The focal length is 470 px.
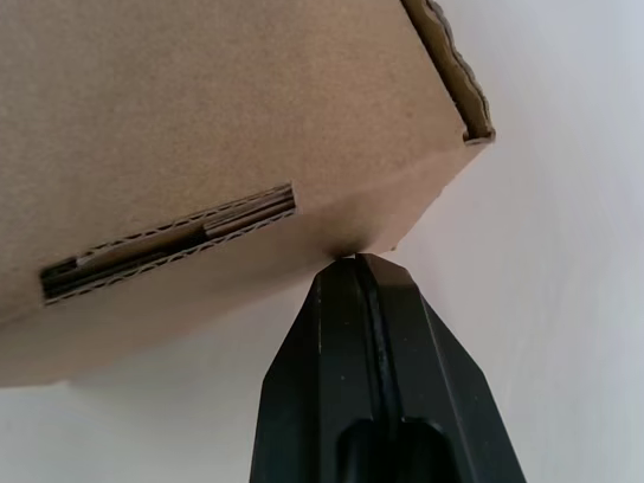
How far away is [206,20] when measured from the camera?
0.212 feet

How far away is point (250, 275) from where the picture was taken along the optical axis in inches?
3.28

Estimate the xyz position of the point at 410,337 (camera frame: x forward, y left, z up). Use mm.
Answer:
(65, -12, -13)

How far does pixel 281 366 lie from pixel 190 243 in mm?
21

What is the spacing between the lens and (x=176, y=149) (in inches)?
2.37

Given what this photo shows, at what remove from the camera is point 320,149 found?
6.4 centimetres

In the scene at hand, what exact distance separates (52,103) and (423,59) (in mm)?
52

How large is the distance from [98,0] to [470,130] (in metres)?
0.06

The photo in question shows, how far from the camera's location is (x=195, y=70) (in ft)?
0.21

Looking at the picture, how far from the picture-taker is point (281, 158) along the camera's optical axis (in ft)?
0.20

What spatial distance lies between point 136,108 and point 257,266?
0.03 m

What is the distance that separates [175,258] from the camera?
0.06 meters

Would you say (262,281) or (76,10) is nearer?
(76,10)

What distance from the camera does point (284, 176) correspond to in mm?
62

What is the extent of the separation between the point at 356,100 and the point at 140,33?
0.03m

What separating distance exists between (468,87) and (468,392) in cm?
4.5

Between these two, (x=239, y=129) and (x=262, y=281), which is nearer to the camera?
(x=239, y=129)

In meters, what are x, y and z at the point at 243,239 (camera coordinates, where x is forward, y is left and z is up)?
(0.064, 0.011, 0.000)

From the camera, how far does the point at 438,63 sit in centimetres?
7.2

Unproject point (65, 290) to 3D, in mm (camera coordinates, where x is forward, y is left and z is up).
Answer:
(58, 31, -6)
